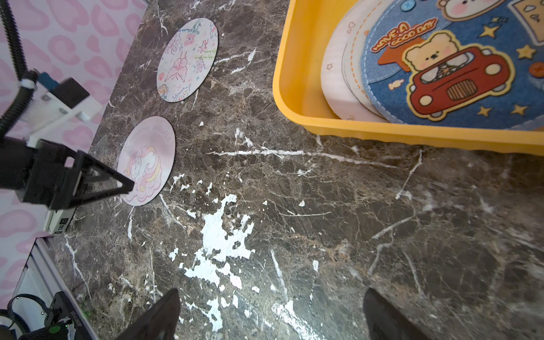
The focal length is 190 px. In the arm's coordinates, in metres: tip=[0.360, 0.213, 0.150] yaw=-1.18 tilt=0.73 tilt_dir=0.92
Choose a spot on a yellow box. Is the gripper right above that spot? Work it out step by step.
Yellow box: pixel (314, 17)
Going straight down, the gripper lands at: (325, 234)
Error right in the picture ≈ -0.003 m
Error up in the picture ≈ 0.268 m
Picture right, in the arm's axes = (cos(yaw), sin(yaw)) = (cos(-1.18), sin(-1.18)) = (0.381, -0.925)
Picture up, in the arm's axes = (-sin(yaw), cos(yaw)) = (0.925, 0.381)
Move = error right · picture right + error up · picture up = -0.003 · (0.381, -0.925) + 0.268 · (0.925, 0.381) = (0.247, 0.105) m
New position = tip + move = (0.360, 0.213) + (0.247, 0.105) = (0.607, 0.318) m
Distance to move = √(0.247² + 0.105²) = 0.268 m
Lined up (within 0.02 m)? 0.268 ≥ 0.02, so no
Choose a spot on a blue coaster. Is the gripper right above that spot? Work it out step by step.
Blue coaster: pixel (452, 58)
Going straight down, the gripper lands at: (325, 234)
Error right in the picture ≈ 0.128 m
Error up in the picture ≈ 0.165 m
Picture right, in the arm's axes = (cos(yaw), sin(yaw)) = (cos(-1.18), sin(-1.18)) = (0.381, -0.925)
Picture up, in the arm's axes = (-sin(yaw), cos(yaw)) = (0.925, 0.381)
Move = error right · picture right + error up · picture up = 0.128 · (0.381, -0.925) + 0.165 · (0.925, 0.381) = (0.201, -0.056) m
New position = tip + move = (0.360, 0.213) + (0.201, -0.056) = (0.561, 0.157) m
Distance to move = √(0.201² + (-0.056)²) = 0.209 m
Lined up (within 0.02 m)? 0.209 ≥ 0.02, so no
